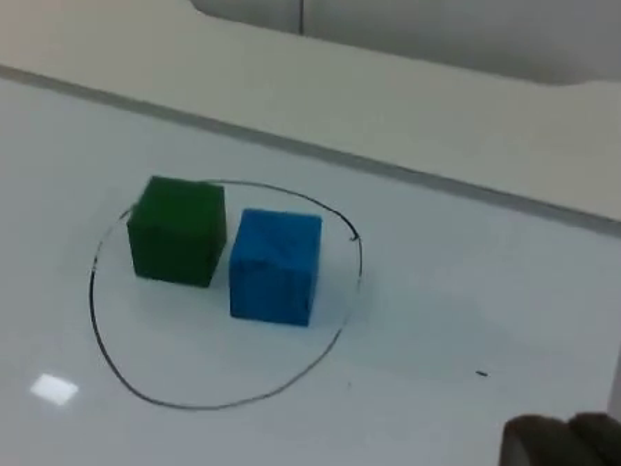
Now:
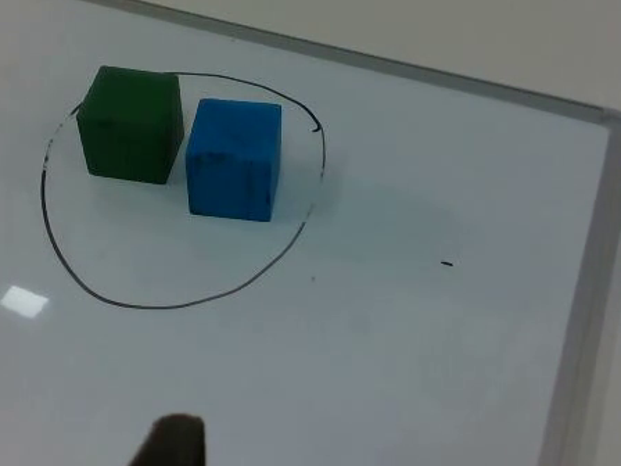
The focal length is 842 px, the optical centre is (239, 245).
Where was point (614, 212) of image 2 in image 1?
out of view
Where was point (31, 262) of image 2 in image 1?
[77, 360]
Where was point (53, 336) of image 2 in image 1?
[96, 433]
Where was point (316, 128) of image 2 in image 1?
[354, 237]
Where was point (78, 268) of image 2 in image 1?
[122, 367]
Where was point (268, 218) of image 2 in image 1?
[306, 323]
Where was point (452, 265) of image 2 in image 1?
[486, 376]
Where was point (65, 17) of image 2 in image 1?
[118, 127]
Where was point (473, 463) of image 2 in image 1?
out of view
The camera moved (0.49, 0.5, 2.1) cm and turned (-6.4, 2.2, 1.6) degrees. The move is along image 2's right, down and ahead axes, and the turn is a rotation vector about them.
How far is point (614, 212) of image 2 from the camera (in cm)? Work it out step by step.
Same point in image 1: out of view, so can't triangulate
Estimated depth ≈ 50.3 cm
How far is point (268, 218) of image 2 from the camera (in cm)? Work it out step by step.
Same point in image 1: (306, 323)
Lens distortion: small
Corrected for the turn = (306, 323) rotated by (6.4, -2.2, -1.6) degrees = (274, 227)
Disparity in y = 227 − 218 = 9 px, too small to triangulate
Estimated depth ≈ 49.9 cm
